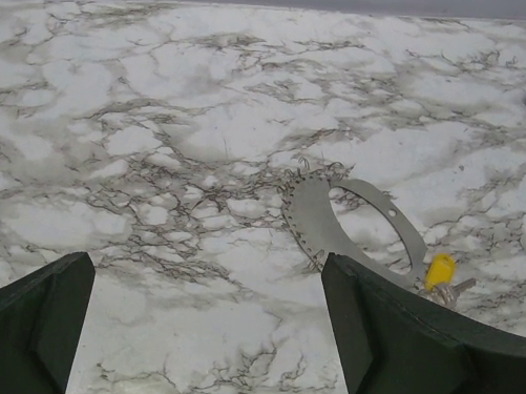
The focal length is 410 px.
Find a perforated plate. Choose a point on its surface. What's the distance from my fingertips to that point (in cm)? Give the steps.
Where the fingertips would meet: at (207, 264), depth ~ 14.9 cm
Perforated plate: at (310, 216), depth ~ 42.3 cm
Ahead = object depth - fingertip depth = 42.3 - 14.9 = 27.4 cm
Right of the fingertips ~ 9.3 cm
Down from the fingertips ~ -1.4 cm
Straight-line distance = sqrt(ahead**2 + right**2 + down**2) = sqrt(27.4**2 + 9.3**2 + (-1.4)**2) = 29.0 cm
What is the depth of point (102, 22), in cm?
54.6
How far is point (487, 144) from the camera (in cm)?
50.3
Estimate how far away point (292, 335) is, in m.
0.36
